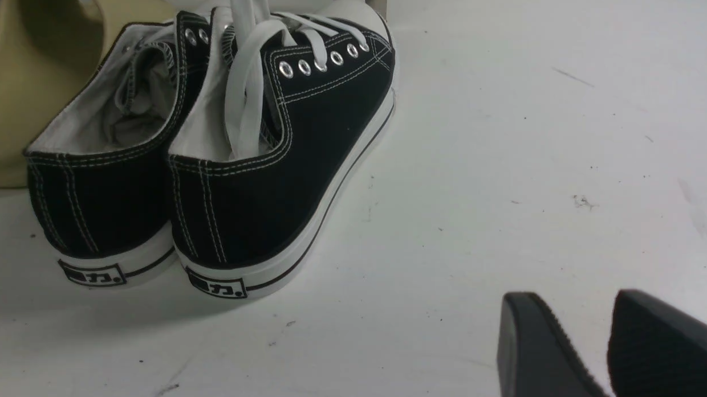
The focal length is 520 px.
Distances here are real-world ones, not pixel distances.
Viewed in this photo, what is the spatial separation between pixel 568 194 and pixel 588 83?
0.462 feet

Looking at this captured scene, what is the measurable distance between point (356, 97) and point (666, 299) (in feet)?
0.658

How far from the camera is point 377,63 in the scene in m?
0.344

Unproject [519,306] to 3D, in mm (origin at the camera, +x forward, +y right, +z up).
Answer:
(108, 35, -23)

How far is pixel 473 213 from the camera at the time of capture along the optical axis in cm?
30.6

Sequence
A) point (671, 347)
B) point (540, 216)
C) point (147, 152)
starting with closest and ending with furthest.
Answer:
point (671, 347), point (147, 152), point (540, 216)

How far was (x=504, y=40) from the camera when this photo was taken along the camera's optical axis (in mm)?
468

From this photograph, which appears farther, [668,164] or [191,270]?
[668,164]

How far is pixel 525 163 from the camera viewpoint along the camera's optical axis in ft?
1.113

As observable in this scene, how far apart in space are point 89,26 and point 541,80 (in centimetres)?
34.8

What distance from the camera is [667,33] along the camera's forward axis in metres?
0.473

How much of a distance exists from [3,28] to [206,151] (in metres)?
0.201

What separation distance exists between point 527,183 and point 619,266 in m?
0.075

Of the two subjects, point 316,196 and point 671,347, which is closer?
point 671,347

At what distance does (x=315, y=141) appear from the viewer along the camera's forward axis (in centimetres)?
27.6

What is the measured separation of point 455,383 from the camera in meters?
0.228

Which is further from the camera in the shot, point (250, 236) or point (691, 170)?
point (691, 170)

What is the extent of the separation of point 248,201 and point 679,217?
0.247 m

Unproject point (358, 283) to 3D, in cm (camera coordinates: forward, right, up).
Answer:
(27.0, 0.3, -4.5)

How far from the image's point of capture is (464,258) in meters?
0.281

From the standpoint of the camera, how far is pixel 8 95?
32.8 centimetres

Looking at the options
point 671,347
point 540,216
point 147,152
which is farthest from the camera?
point 540,216

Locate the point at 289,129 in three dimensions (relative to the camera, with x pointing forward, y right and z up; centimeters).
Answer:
(26.0, -3.2, 3.5)
